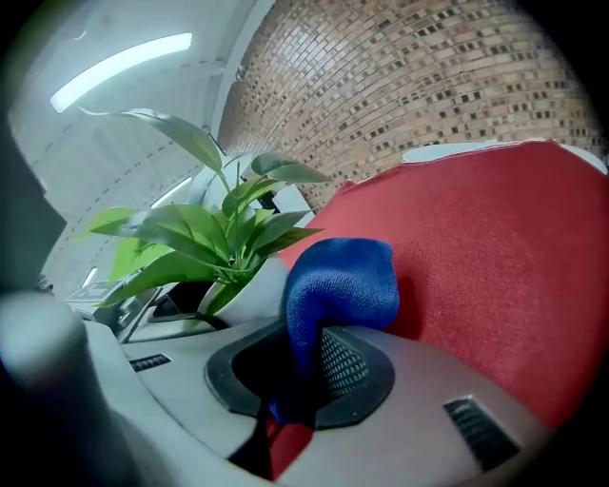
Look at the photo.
whats closer to the camera pixel column 287, row 126 or pixel column 393, row 210
pixel column 393, row 210
Which is the far one, pixel column 185, row 164 or pixel column 385, row 223?
pixel column 185, row 164
I'm wondering how far pixel column 417, row 203 is from pixel column 370, row 224. Use centimetres. No need to be exact.
9
Please compute the straight-line distance between pixel column 385, row 223 and pixel column 393, row 210. Use centimetres. No need to be exact.
3
What is the depth value of pixel column 370, row 224? Use centimetres. No need to be exact.
24
Tell me the distance from the viewpoint to pixel column 391, row 224. Use centimetres. No need to be exact.
20
